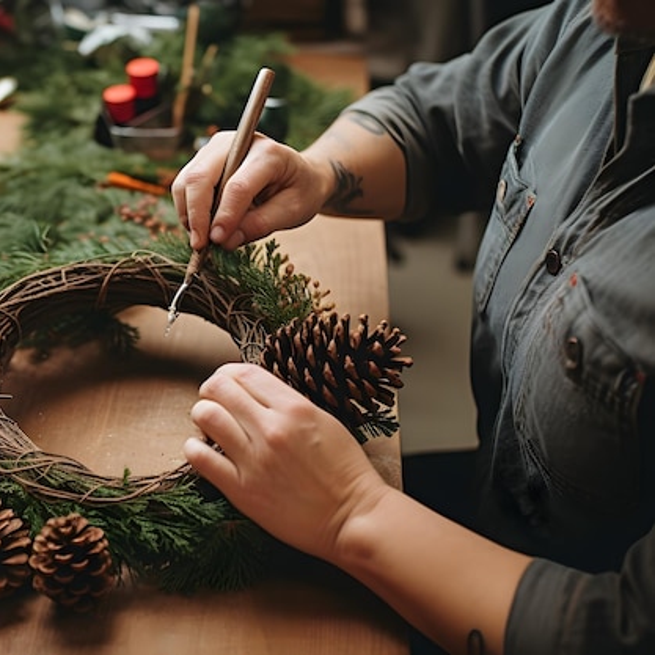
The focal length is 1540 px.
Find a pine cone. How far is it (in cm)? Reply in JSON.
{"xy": [340, 363], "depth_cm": 96.8}
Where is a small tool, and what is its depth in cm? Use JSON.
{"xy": [226, 171], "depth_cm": 107.5}
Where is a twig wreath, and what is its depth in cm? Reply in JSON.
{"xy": [120, 512], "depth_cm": 94.9}
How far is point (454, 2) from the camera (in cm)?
174.3
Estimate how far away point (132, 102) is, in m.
1.423
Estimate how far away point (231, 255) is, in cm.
110.8
